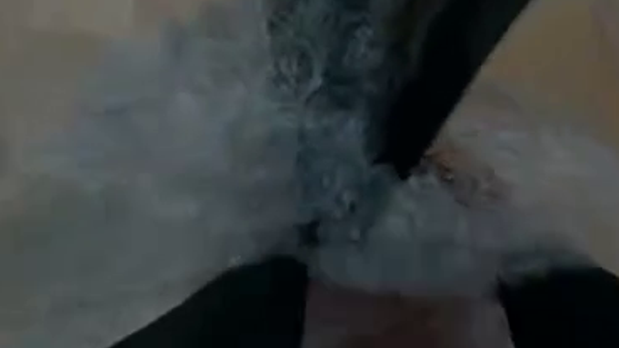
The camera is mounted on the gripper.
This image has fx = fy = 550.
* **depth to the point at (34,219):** 0.240 m
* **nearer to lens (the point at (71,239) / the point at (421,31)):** The point at (421,31)
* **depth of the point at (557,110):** 0.257 m
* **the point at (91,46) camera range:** 0.246 m
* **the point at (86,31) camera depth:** 0.247 m
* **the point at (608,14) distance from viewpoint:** 0.262 m
